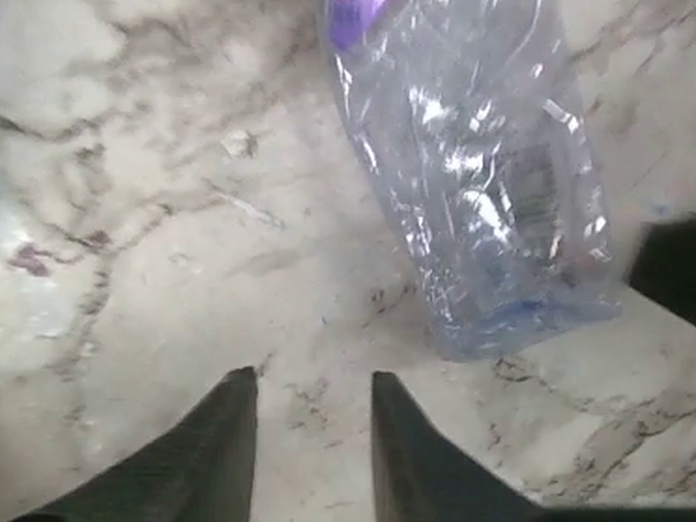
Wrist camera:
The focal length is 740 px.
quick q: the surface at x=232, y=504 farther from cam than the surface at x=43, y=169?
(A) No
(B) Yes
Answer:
A
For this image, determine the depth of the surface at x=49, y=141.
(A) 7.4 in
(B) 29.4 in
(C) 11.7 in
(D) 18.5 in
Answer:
A
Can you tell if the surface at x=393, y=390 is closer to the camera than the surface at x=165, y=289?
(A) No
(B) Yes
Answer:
B
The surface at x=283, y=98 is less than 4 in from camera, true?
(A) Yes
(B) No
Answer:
B
